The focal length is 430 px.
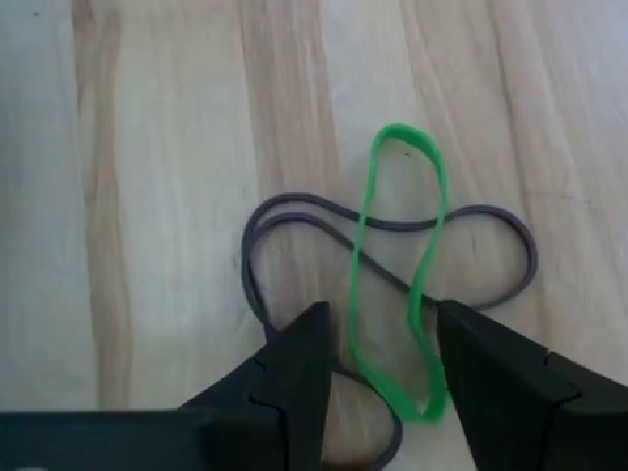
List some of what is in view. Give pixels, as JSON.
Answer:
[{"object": "green band", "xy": [394, 267]}]

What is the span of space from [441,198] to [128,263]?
85mm

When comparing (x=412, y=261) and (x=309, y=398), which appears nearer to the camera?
(x=309, y=398)

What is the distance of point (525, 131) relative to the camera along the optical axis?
0.375 ft

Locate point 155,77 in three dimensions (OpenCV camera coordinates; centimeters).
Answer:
(-4.4, -4.4, 12.1)

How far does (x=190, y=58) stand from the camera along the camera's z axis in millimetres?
121

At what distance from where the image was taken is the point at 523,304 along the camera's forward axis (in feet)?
0.355

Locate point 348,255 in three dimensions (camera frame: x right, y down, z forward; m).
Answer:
(0.009, 0.005, 0.112)

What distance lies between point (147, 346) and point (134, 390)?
0.011 metres

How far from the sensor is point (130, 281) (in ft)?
0.372

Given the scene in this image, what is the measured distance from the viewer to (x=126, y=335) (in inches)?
4.40

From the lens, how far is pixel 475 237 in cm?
11.1

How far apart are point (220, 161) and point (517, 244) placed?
0.083m

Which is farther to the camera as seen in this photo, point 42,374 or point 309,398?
point 42,374

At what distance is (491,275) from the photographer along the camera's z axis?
0.359 ft

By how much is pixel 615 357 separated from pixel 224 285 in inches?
4.12

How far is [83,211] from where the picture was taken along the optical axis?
116mm
